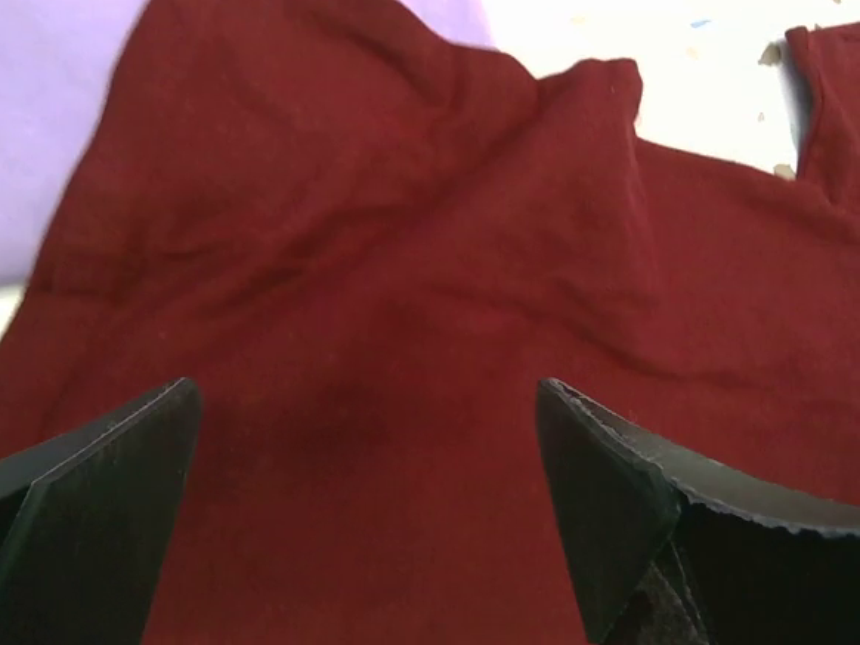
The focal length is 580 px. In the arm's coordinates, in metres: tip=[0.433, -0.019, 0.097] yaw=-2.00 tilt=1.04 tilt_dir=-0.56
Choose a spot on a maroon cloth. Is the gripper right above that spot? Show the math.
Maroon cloth: at (333, 216)
Going straight down, the gripper lands at: (329, 395)
Gap right in the image ≈ -0.001 m
Gap up in the image ≈ 0.068 m
Image right, in the arm's axes = (cos(yaw), sin(yaw)) = (cos(-2.00), sin(-2.00)) = (-0.416, -0.909)
Image up, in the arm's axes = (-sin(yaw), cos(yaw)) = (0.909, -0.416)
Move = gap right · image right + gap up · image up = -0.001 · (-0.416, -0.909) + 0.068 · (0.909, -0.416) = (0.062, -0.027) m
Goal = tip + move = (0.433, -0.019) + (0.062, -0.027) = (0.495, -0.046) m
Distance to move = √(0.062² + (-0.027)²) = 0.068 m
Lined up (within 0.02 m)? 0.068 ≥ 0.02, so no
